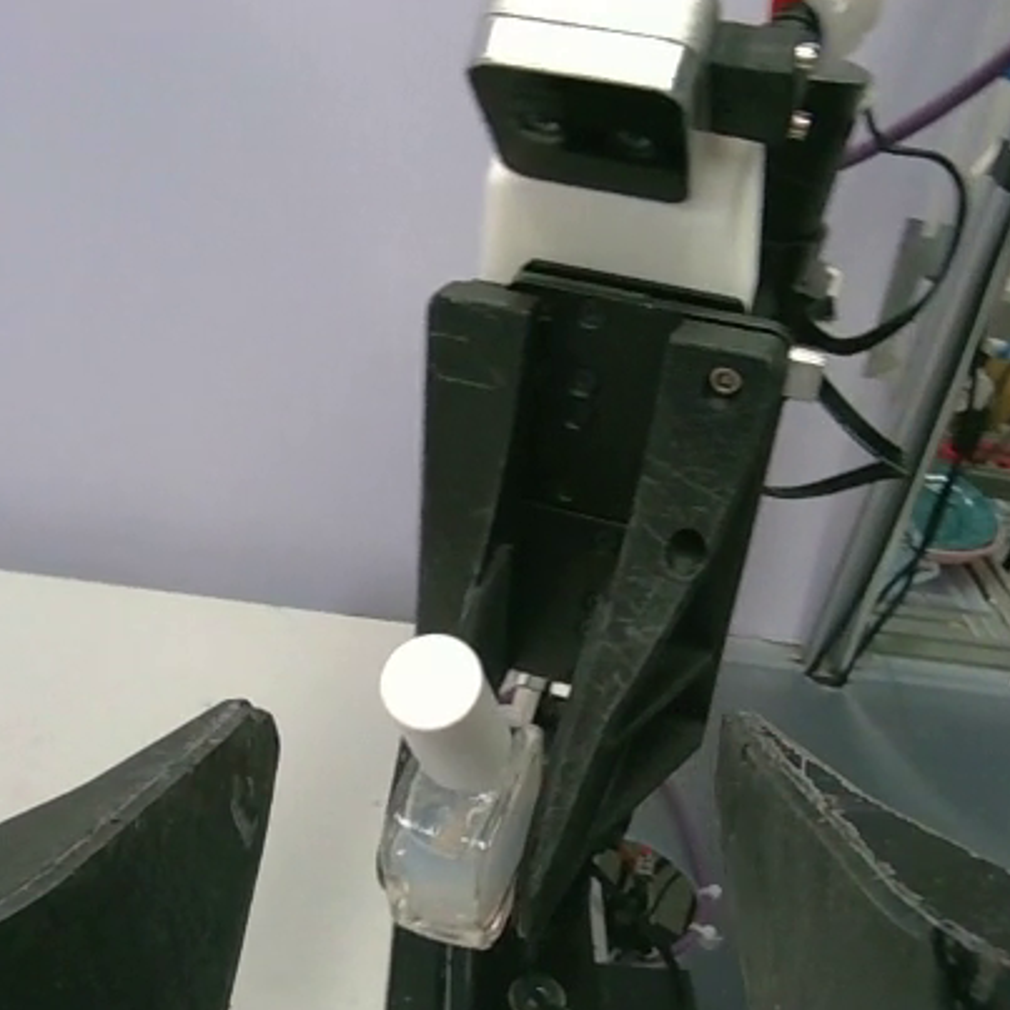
- Is the bottle more than 14 millimetres wide, edge to edge? Yes or no?
- yes
- Is the white cap at x=439, y=695 more than 28 millimetres wide, edge to edge? Yes or no?
- no
- What's the z-distance of the white cap at x=439, y=695 from the camera?
- 162 millimetres
